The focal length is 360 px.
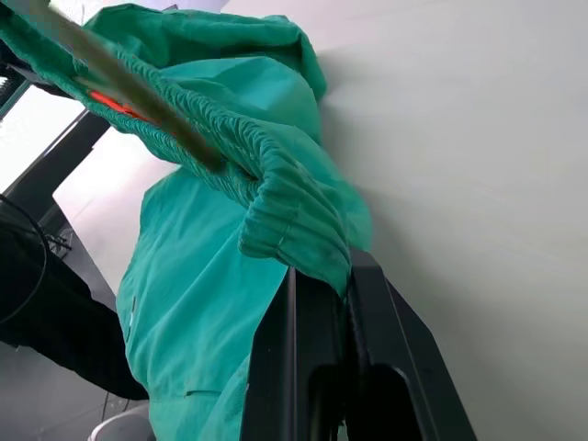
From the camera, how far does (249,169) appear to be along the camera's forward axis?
85 mm

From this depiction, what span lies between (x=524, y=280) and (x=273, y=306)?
0.139 m

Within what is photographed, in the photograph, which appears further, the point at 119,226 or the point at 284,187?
the point at 119,226

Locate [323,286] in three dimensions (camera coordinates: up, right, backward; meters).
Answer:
(-0.012, 0.006, -0.068)

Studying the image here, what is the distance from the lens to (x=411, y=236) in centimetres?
19.1

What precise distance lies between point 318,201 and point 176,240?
172mm

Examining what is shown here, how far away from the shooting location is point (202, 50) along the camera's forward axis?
29.1 centimetres

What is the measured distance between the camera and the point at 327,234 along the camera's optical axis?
7.2 centimetres

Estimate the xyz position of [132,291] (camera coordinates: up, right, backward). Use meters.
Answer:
(-0.044, -0.096, -0.222)

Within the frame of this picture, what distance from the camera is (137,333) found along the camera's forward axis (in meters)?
0.206

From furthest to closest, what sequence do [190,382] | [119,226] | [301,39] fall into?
1. [119,226]
2. [301,39]
3. [190,382]

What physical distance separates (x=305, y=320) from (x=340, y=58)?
0.303 metres

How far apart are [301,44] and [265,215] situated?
0.793 ft

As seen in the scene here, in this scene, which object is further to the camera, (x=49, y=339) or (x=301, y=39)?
(x=49, y=339)

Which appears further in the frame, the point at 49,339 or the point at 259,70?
the point at 49,339

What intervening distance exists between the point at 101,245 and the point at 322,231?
402mm

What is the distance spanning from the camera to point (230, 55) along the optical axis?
294 mm

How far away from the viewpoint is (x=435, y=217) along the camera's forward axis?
190mm

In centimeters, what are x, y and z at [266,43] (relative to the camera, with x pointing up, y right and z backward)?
(14.5, -1.8, -29.5)

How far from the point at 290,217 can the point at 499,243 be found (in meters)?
0.141

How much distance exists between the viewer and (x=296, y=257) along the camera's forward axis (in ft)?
0.224

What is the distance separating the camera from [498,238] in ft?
0.559

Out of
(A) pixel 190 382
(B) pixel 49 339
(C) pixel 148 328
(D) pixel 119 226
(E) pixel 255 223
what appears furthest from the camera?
(B) pixel 49 339
